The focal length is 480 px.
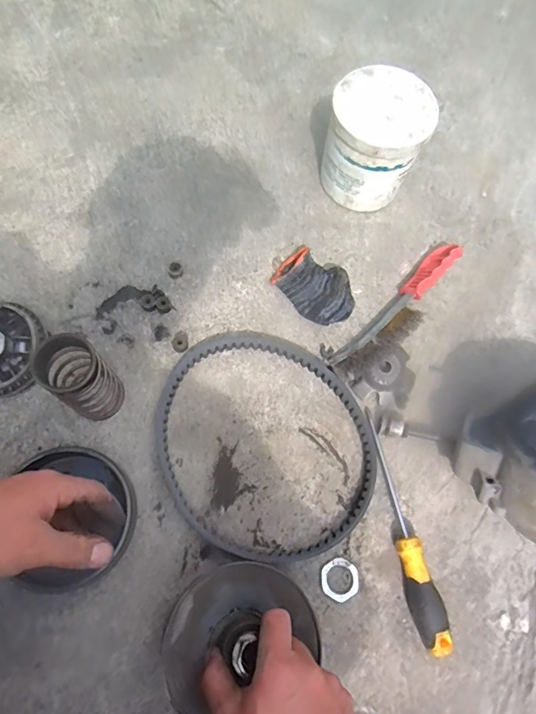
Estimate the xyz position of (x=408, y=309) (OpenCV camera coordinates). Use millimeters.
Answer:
(167, -57, 566)

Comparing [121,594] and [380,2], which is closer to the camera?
[121,594]

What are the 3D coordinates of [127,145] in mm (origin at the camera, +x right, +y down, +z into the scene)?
(-193, -291, 658)

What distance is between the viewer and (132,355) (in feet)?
1.838

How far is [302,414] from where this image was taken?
550mm

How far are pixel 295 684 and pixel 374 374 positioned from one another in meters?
0.314

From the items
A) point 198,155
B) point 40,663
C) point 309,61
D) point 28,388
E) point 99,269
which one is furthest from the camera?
point 309,61

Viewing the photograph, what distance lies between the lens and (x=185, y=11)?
29.66 inches

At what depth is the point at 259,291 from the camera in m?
0.598

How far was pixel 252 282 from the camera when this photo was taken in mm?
602

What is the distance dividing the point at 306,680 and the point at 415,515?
22.7cm

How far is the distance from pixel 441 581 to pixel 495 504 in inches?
4.04

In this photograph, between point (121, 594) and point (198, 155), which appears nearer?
point (121, 594)

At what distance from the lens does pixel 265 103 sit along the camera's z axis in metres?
0.698

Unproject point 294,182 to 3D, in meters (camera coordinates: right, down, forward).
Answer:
(0.036, -0.240, 0.655)

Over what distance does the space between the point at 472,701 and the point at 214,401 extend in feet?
1.278

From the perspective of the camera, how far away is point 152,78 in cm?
70.0

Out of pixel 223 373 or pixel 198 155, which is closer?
pixel 223 373

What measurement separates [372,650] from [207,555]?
187 mm

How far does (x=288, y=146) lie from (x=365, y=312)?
26.9cm

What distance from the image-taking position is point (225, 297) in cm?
59.3

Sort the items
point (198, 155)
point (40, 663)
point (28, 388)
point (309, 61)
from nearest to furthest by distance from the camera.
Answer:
point (40, 663)
point (28, 388)
point (198, 155)
point (309, 61)

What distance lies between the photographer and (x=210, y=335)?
0.577 meters
